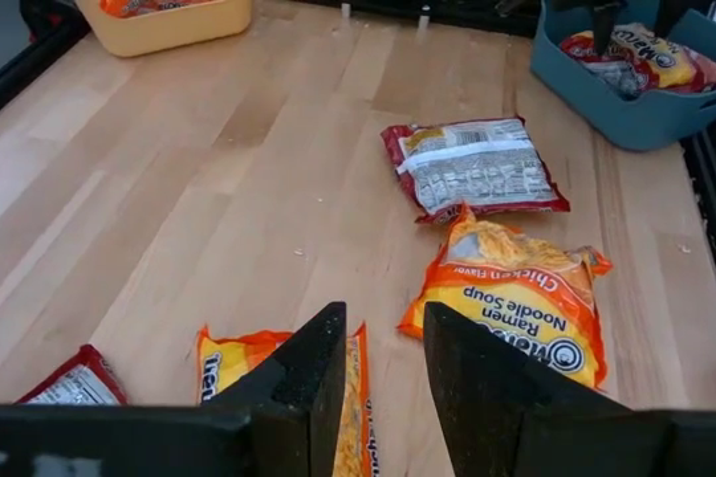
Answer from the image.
I need to move sideways to line up with the teal bin at pixel (x=645, y=123), and the move is 28 cm to the right.
The approach-axis offset between the TCP and the teal bin at pixel (x=645, y=123) is 33 cm.
